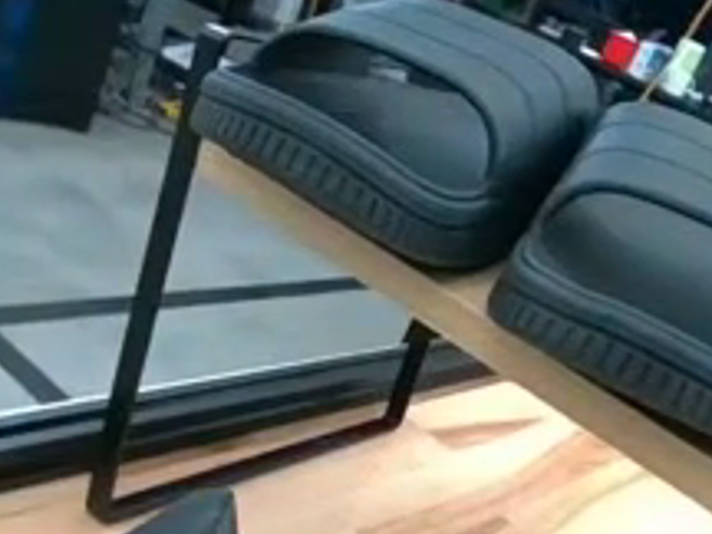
Q1. how far is it the slides at (674, 255) to the spot at (143, 67)
Use inches.
A1. 163.2 inches

Q2. is the camera less than 8 inches away from the spot at (351, 186)
True or false?
A2. False

Q3. At what distance from the camera does the spot at (186, 413) appear? Use inches.
A3. 17.6 inches

Q4. Estimate the camera's range to the slides at (674, 255). Use inches.
A4. 10.5 inches

Q5. how far away is the spot at (34, 318) from the spot at (186, 413)
Use inches.
A5. 84.1 inches

Q6. How far from the camera would you say the spot at (525, 512) is? Use inches.
A6. 20.1 inches

